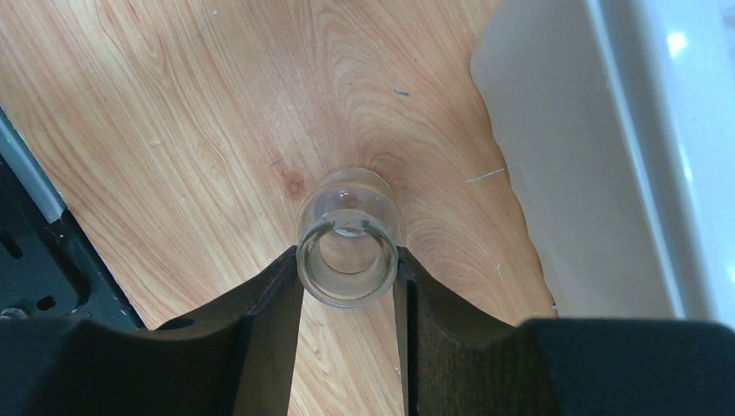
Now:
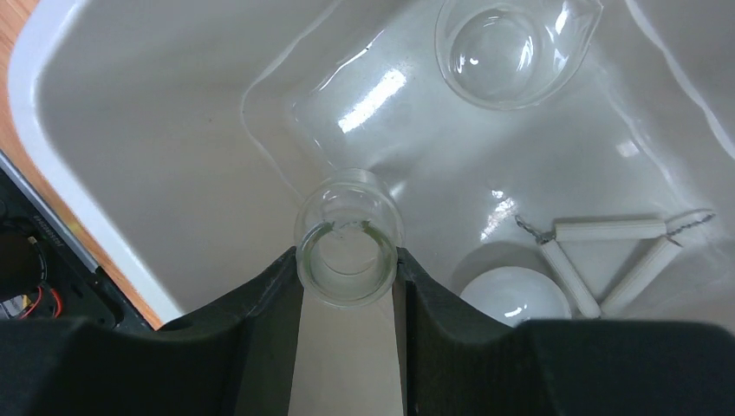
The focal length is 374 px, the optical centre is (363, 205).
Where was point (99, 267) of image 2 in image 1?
[66, 212]
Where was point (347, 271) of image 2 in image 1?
moved
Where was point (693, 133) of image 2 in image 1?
out of view
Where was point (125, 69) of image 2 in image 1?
out of view
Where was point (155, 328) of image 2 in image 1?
[145, 324]
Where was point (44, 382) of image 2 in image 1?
on the gripper
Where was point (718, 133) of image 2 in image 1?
out of view
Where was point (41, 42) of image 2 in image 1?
out of view
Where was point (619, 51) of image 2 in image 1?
out of view
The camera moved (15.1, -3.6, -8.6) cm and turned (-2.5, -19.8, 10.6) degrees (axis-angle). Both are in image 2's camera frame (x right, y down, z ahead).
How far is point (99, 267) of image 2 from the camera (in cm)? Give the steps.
In image 1: (66, 212)
Lens distortion: small
Without the rotation = (66, 212) rotated by (2.5, 19.8, -10.6) degrees = (240, 230)
Disparity in x = 240 − 99 = 141 px
Pixels from centre = 240 − 363 = -123 px
Depth = (focal length × move right − pixels from centre × move ahead) ÷ disparity = (374 × 15.1 − (-123) × (-8.6)) ÷ 141 = (5647.4 − 1057.8) ÷ 141 = 4589.6 ÷ 141 = 32.6 cm
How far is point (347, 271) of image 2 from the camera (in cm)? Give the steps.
In image 1: it moved, so can't triangulate
Estimated depth ≈ 14.6 cm
